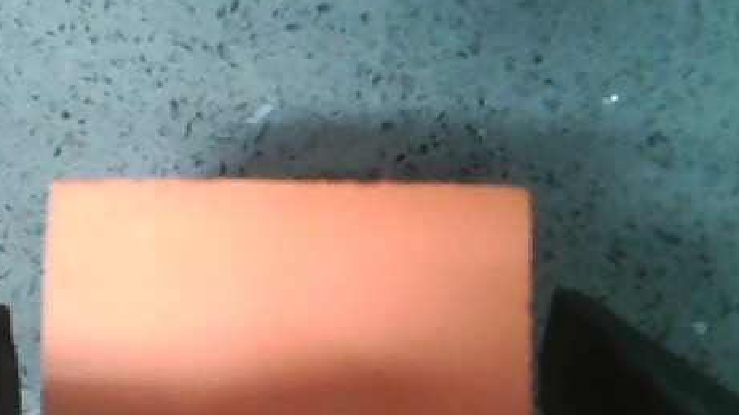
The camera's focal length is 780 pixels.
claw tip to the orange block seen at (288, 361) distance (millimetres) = 24
